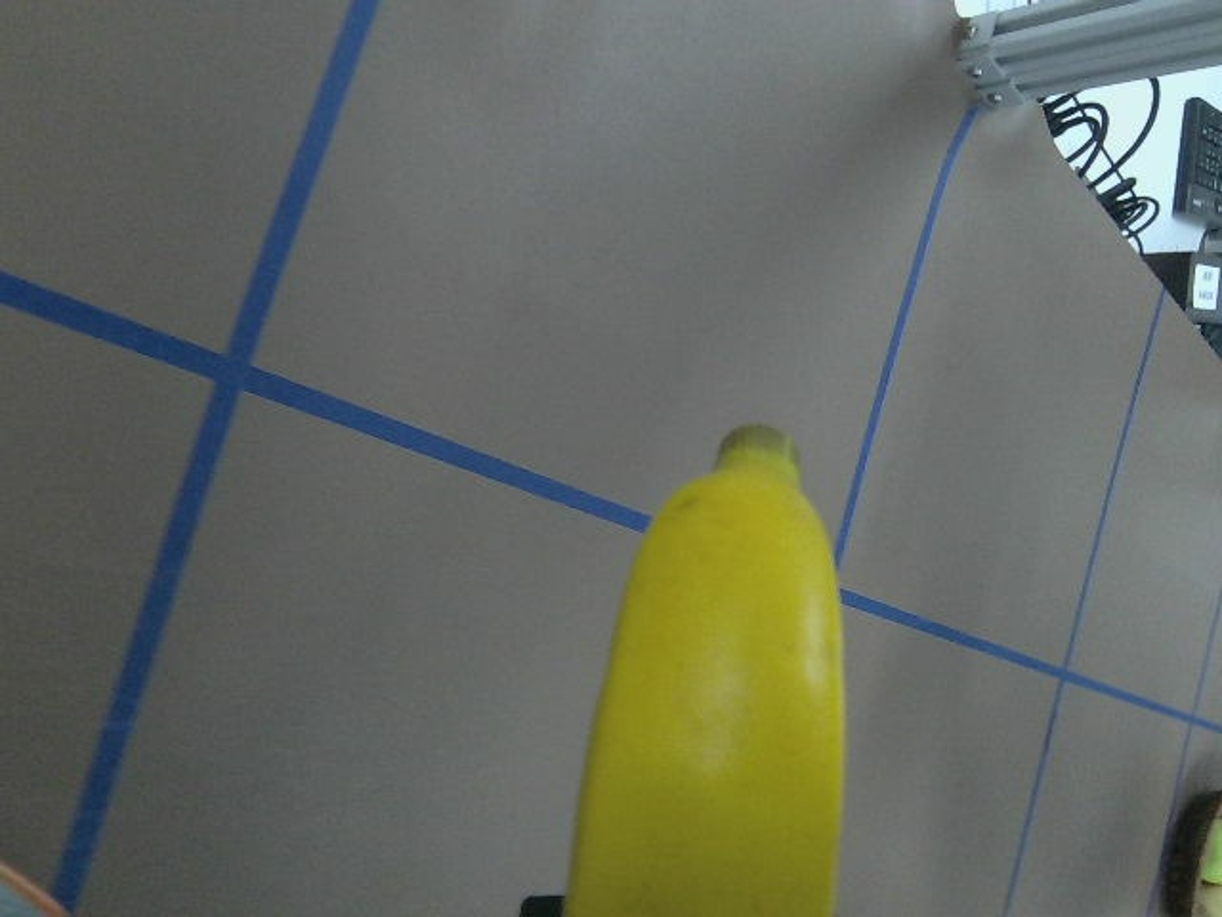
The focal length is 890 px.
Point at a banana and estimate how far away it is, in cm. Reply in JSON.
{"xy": [715, 759], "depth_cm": 11.1}
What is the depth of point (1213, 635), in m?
1.131
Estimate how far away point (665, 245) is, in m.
0.461
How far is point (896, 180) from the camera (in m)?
0.572
